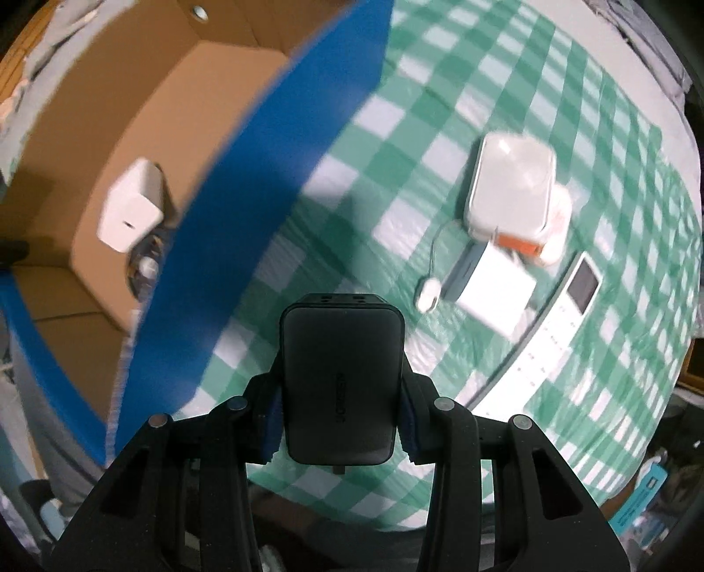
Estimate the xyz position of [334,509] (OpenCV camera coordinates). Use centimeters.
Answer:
(-1.0, 21.6, 20.1)

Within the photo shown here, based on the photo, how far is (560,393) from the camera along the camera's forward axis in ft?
0.589

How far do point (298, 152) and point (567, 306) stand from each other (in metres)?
0.243

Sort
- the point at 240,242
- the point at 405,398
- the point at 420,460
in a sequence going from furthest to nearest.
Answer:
the point at 240,242
the point at 405,398
the point at 420,460

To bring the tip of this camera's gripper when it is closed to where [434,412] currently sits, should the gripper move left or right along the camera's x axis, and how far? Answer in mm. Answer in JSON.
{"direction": "right", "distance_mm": 27}

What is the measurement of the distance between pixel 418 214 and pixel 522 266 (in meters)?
0.097

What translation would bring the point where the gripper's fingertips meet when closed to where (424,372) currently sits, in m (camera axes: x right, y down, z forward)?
(0.060, 0.026, 0.063)

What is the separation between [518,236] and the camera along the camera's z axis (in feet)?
0.512

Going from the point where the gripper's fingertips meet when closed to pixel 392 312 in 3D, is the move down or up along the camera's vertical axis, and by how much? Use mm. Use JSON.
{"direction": "up", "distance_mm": 28}

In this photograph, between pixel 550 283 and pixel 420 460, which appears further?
pixel 550 283

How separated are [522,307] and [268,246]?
193 millimetres

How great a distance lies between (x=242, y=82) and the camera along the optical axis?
0.602 ft

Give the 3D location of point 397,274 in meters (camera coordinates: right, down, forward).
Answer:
(0.038, -0.010, 0.191)

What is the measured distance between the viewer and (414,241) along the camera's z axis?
190mm

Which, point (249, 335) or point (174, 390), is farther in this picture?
point (249, 335)

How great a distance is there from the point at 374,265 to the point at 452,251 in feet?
0.198

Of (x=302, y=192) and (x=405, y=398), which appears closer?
(x=405, y=398)

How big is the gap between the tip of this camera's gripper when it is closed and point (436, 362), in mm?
96

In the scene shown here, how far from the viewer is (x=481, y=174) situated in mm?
162

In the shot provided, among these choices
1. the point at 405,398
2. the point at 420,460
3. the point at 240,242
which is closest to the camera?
the point at 420,460

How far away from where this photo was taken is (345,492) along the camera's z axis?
0.199 metres

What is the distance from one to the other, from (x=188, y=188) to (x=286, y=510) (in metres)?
0.316

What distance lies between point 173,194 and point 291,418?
20.7 cm

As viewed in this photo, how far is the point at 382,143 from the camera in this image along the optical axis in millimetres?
186

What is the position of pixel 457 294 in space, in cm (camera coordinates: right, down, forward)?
(7.8, 0.4, 17.4)

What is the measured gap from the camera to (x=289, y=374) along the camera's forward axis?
91mm

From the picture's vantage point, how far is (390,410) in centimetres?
9.1
